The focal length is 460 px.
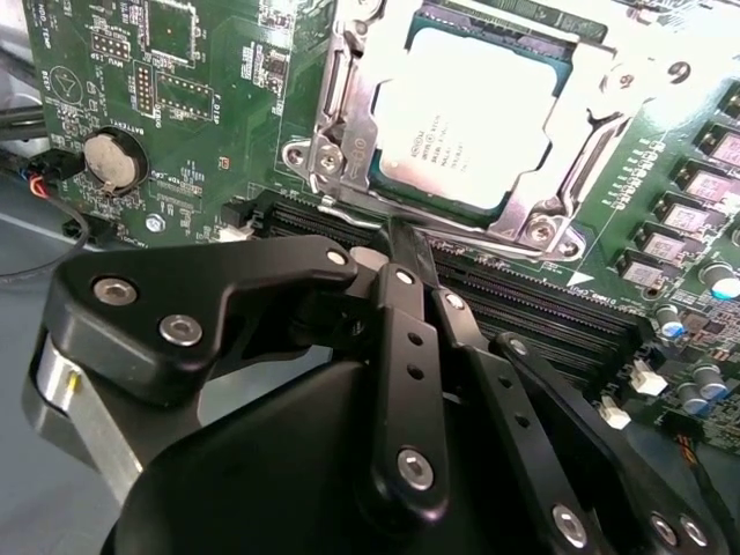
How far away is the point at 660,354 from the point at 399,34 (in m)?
0.126

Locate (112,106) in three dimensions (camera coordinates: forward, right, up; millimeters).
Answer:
(159, -90, 59)

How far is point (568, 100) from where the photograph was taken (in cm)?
12.0

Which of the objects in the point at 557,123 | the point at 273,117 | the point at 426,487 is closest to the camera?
the point at 426,487

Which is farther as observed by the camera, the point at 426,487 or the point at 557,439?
the point at 557,439

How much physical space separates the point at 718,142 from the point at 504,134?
0.177 ft

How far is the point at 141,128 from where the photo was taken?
0.530 feet

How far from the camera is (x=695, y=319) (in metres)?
0.152

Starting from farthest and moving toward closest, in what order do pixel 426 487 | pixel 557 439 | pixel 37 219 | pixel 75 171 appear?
pixel 37 219 → pixel 75 171 → pixel 557 439 → pixel 426 487

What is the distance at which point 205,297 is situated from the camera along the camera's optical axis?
0.081 m

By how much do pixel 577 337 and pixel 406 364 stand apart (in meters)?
0.103

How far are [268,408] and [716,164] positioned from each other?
5.18 inches

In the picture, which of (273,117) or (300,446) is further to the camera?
(273,117)

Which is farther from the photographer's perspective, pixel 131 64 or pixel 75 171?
pixel 75 171

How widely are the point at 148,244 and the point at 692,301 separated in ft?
0.674

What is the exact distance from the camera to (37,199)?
0.203m

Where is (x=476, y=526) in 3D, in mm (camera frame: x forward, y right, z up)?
(68, 16, -38)

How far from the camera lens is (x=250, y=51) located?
0.138 m

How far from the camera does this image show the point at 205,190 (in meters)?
0.170

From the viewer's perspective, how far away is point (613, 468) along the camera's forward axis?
89mm

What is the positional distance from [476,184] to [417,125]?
0.025 metres

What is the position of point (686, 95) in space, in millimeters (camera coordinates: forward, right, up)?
(118, 83, 47)

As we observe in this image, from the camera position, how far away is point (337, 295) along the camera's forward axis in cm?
11.0
